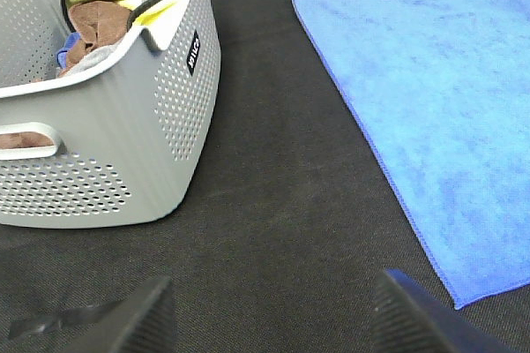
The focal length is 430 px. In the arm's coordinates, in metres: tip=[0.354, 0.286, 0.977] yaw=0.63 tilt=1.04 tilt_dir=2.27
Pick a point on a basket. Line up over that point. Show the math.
Basket: at (112, 147)
Going straight down, the gripper lands: below the image
Offset right in the image ≈ -0.138 m
Offset up in the image ≈ 0.197 m
Image right, in the arm's axes = (cos(yaw), sin(yaw)) = (cos(0.63), sin(0.63)) = (0.808, 0.589)
Image up, in the arm's axes = (-sin(yaw), cos(yaw)) = (-0.589, 0.808)
Move = offset right × image right + offset up × image up = -0.138 × (0.808, 0.589) + 0.197 × (-0.589, 0.808) = (-0.228, 0.078) m
Goal = tip + move = (0.354, 0.286) + (-0.228, 0.078) = (0.126, 0.364) m
Length of the move = √((-0.228)² + 0.078²) = 0.241 m
Already lined up (within 0.02 m)? 0.241 ≥ 0.02, so no
